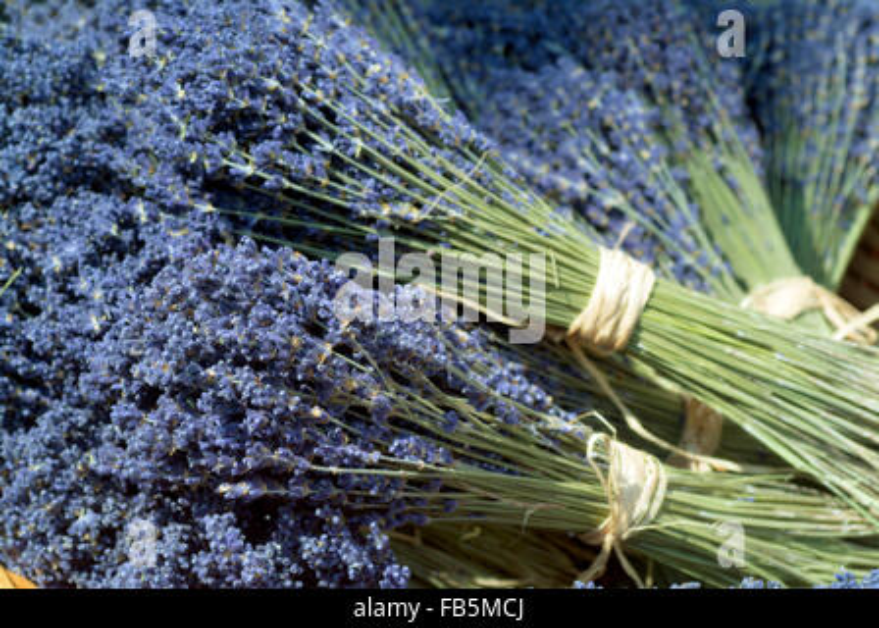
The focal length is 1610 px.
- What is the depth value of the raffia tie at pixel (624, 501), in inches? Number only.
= 26.6
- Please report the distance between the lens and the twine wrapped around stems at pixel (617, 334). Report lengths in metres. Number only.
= 0.690
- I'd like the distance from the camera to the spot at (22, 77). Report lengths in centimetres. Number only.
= 69.2
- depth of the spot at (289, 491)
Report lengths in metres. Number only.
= 0.616
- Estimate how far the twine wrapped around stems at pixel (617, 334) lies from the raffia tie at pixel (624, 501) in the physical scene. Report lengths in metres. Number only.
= 0.072
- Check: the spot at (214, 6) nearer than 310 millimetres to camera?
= No.
